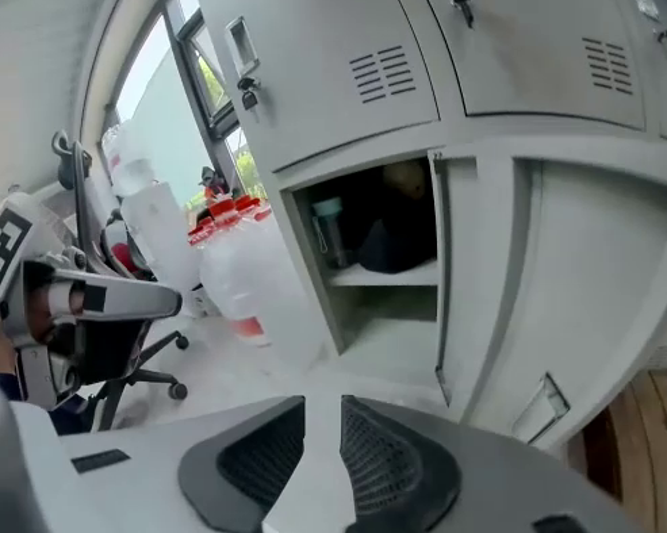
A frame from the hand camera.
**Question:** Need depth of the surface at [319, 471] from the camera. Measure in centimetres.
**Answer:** 29.5 cm

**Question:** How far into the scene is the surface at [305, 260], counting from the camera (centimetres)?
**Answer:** 39.9 cm

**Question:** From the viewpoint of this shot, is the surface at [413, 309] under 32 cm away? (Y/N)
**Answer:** N

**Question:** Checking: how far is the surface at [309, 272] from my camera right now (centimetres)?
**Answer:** 41.0 cm

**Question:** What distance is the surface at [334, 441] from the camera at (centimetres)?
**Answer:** 34.5 cm

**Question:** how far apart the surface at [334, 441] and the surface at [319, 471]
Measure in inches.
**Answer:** 2.8 in

